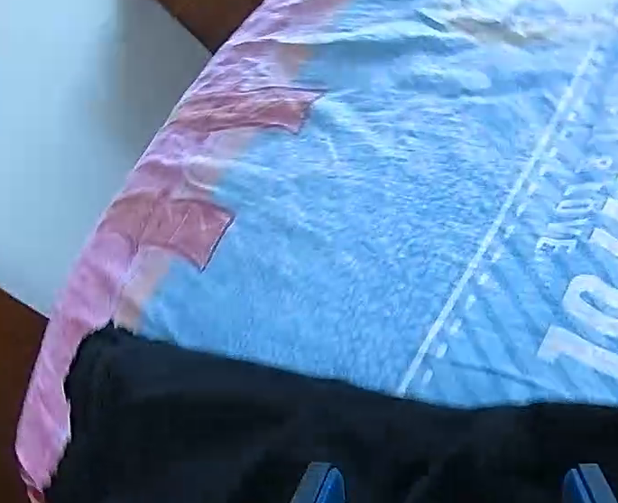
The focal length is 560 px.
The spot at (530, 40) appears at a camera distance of 0.284 m.
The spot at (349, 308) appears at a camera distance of 0.256 m.
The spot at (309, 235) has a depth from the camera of 0.314 m.
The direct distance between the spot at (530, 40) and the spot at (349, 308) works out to 0.183 m.
